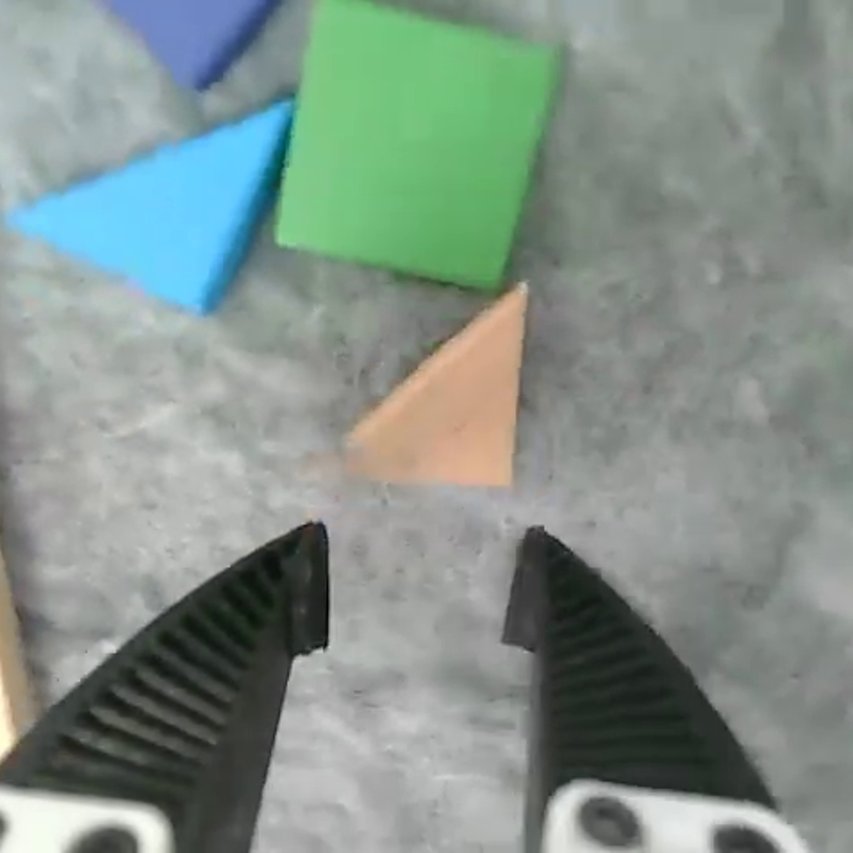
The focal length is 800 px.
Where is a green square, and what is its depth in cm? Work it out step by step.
Pixel: (422, 113)
Edge pixels: (296, 115), (531, 170)
Span in the image = √((531 - 296)² + (170 - 115)²) = 241 px
True span ≈ 3.6 cm
Depth = focal length · true span / span in the image = 800 · 3.6 / 241 = 12.0 cm
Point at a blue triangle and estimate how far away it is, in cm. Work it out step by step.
Pixel: (168, 220)
Edge pixels: (148, 155), (212, 308)
Span in the image = √((212 - 148)² + (308 - 155)²) = 166 px
True span ≈ 2.4 cm
Depth = focal length · true span / span in the image = 800 · 2.4 / 166 = 11.6 cm
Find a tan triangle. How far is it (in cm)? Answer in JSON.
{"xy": [441, 429], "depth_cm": 13.3}
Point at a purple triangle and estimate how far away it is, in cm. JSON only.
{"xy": [197, 33], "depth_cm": 11.6}
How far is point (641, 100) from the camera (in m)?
0.124
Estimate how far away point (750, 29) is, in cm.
12.0
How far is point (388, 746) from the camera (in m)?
0.157
